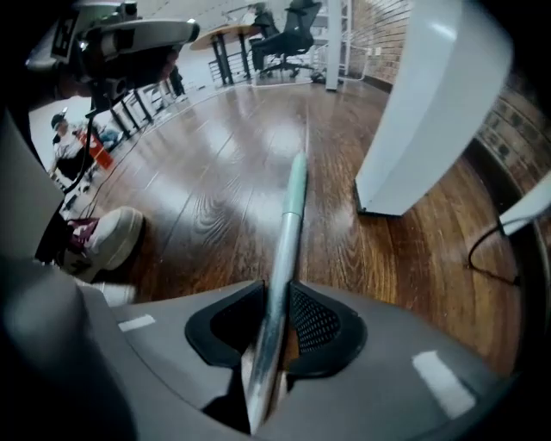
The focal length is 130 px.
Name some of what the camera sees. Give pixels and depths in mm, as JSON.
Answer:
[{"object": "broom", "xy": [288, 207], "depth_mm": 134}]

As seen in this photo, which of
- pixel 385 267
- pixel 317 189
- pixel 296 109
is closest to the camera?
pixel 385 267

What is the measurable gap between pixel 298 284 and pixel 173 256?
0.14m

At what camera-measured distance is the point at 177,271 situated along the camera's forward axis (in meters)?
0.12

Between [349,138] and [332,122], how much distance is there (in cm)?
7.9

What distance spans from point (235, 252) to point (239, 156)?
16.6 cm

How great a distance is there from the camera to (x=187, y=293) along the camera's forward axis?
0.10 meters

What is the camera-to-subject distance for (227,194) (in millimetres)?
165

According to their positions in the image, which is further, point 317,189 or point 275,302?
point 317,189

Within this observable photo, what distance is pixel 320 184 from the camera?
0.16 metres

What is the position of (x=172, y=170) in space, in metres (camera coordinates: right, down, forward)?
(-0.218, -0.098, 0.221)

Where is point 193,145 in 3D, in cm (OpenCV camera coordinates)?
(-20.3, -17.5, 26.1)

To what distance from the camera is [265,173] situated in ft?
0.58

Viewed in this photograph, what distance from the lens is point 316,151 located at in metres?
0.19

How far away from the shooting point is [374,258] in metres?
0.11

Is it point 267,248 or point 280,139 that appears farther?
point 280,139

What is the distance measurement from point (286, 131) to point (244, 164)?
0.415ft

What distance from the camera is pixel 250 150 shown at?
21.4cm
